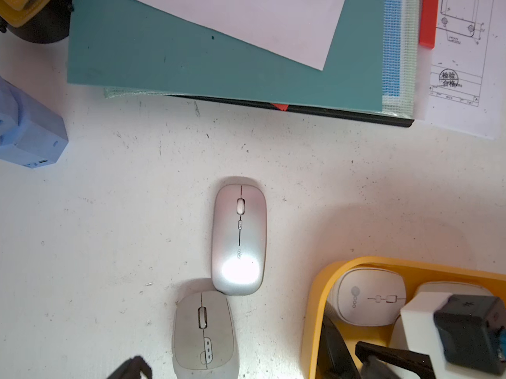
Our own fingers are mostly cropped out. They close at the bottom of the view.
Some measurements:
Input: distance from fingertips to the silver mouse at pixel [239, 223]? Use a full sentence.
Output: The straight-line distance between the gripper tips and the silver mouse at pixel [239, 223] is 7.1 in.
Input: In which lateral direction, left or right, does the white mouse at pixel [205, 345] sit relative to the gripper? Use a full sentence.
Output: In the photo, the white mouse at pixel [205, 345] is found to the left of the gripper.
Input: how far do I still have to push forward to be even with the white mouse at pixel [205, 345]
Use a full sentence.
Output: Measured along the approach axis, the fingertips are short of the white mouse at pixel [205, 345] by 4.4 in.
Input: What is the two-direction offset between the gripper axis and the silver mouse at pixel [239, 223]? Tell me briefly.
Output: Move the gripper 0.5 in left and 1.1 in down.
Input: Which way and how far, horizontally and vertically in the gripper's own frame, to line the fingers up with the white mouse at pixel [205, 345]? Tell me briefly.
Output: Move 1.7 in left and 4.6 in down.
